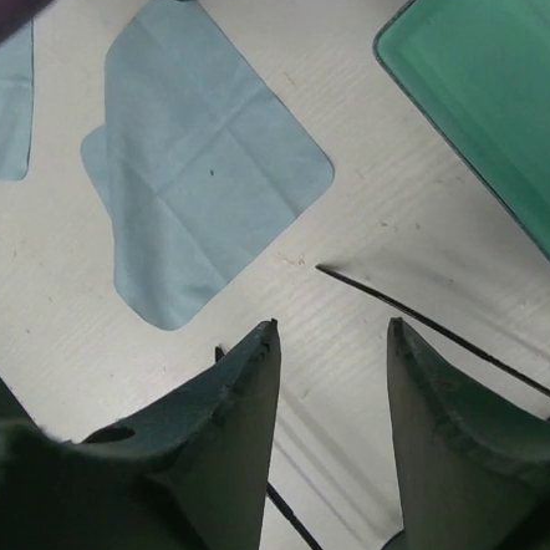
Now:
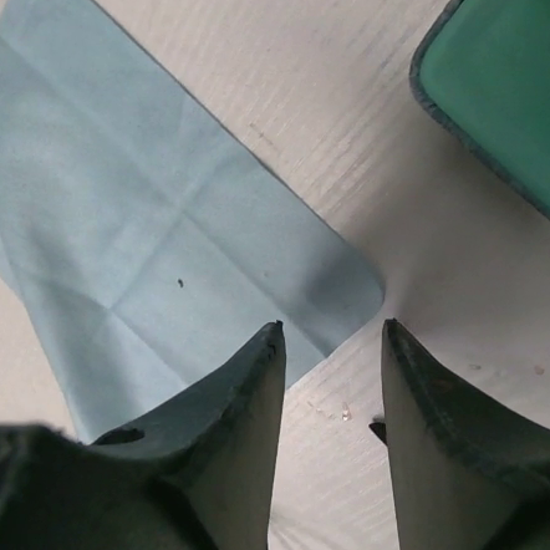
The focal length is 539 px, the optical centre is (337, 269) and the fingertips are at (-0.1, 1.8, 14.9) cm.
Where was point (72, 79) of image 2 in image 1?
[178, 45]
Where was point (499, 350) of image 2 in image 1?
[397, 212]
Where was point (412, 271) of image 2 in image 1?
[352, 161]
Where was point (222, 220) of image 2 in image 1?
[247, 130]
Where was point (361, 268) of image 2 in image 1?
[323, 159]
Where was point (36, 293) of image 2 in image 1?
[119, 173]
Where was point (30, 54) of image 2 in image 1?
[157, 29]
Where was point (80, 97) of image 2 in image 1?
[177, 55]
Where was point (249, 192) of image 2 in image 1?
[266, 113]
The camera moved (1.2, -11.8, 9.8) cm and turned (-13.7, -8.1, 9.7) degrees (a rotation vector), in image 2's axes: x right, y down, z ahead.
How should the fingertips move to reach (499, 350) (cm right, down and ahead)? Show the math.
In image 1: (397, 212)
Lens distortion: small
Corrected for the turn = (397, 212) rotated by (13.7, 8.1, -9.7) degrees = (459, 55)
Parallax in y = 55 - 350 = -295 px
Pixels from centre = 55 - 269 = -214 px
Depth = (focal length * move down - pixels from centre * move ahead) / parallax = (539 * (-11.8) - (-214) * 9.8) / (-295) = (-6360.2 - (-2097.2)) / (-295) = -4263 / (-295) = 14.5 cm
Right of the camera = (x - centre x) * depth / focal length = (499 - 337) * 14.5 / 539 = 4.4 cm
Down from the camera = (y - centre y) * depth / focal length = (350 - 269) * 14.5 / 539 = 2.2 cm
From the fingertips = (right, down, depth) - fingertips = (4.4, 2.2, 14.5) - (-0.1, 1.8, 14.9) = (4.5, 0.4, -0.4) cm
If I closed now, would that point be between the fingertips? maybe
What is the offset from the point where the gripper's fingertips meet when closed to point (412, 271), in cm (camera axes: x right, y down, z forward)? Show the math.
In image 1: (352, 161)
Lens distortion: small
Corrected for the turn = (352, 161) rotated by (13.7, 8.1, -9.7) degrees = (402, 7)
Parallax in y = 7 - 271 = -264 px
Pixels from centre = 7 - 269 = -262 px
Depth = (focal length * move down - pixels from centre * move ahead) / parallax = (539 * (-11.8) - (-262) * 9.8) / (-264) = (-6360.2 - (-2567.6)) / (-264) = -3792.6 / (-264) = 14.4 cm
Right of the camera = (x - centre x) * depth / focal length = (412 - 337) * 14.4 / 539 = 2.0 cm
Down from the camera = (y - centre y) * depth / focal length = (271 - 269) * 14.4 / 539 = 0.1 cm
From the fingertips = (right, down, depth) - fingertips = (2.0, 0.1, 14.4) - (-0.1, 1.8, 14.9) = (2.1, -1.7, -0.5) cm
If I closed now, would that point be between the fingertips? maybe
